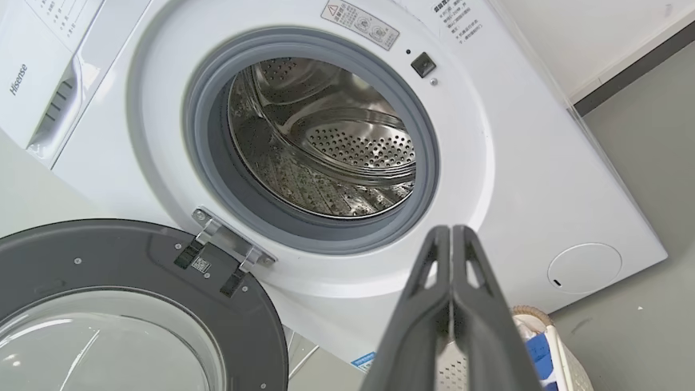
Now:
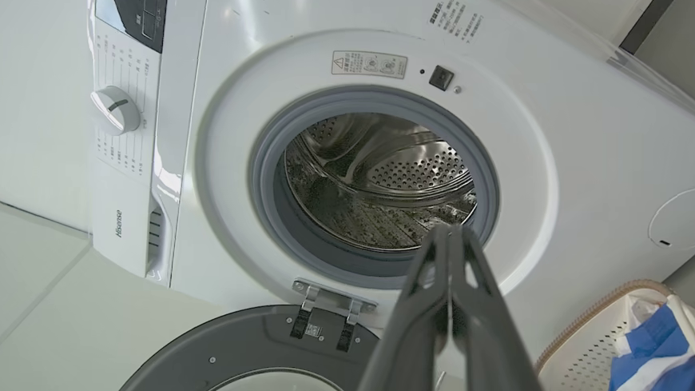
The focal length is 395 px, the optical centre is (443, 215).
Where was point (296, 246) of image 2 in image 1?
[214, 173]
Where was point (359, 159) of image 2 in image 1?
[304, 114]
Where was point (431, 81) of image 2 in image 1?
[413, 65]
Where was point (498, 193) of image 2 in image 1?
[432, 193]
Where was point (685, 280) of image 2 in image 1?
[563, 319]
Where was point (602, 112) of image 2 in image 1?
[548, 151]
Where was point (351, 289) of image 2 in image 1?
[255, 237]
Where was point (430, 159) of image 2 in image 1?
[374, 140]
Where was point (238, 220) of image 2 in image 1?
[160, 124]
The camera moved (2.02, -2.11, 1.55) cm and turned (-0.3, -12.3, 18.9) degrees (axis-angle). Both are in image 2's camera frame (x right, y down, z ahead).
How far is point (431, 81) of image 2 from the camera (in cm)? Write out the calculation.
Same point in image 1: (413, 65)
Lens distortion: small
Corrected for the turn = (413, 65) rotated by (0.3, 12.3, -18.9) degrees = (449, 68)
Parallax in x = 449 - 431 = 18 px
Pixels from centre = 449 - 443 = 6 px
Depth = (focal length * move right - pixels from centre * move ahead) / parallax = (395 * 2.02 - 6 * 1.55) / 18 = (797.9 - 9.3) / 18 = 788.6 / 18 = 43.8 cm
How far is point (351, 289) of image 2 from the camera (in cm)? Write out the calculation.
Same point in image 1: (255, 237)
Lens distortion: small
Corrected for the turn = (255, 237) rotated by (0.3, 12.3, -18.9) degrees = (365, 276)
Parallax in x = 365 - 351 = 14 px
Pixels from centre = 365 - 443 = -78 px
Depth = (focal length * move right - pixels from centre * move ahead) / parallax = (395 * 2.02 - (-78) * 1.55) / 14 = (797.9 - (-120.9)) / 14 = 918.8 / 14 = 65.6 cm
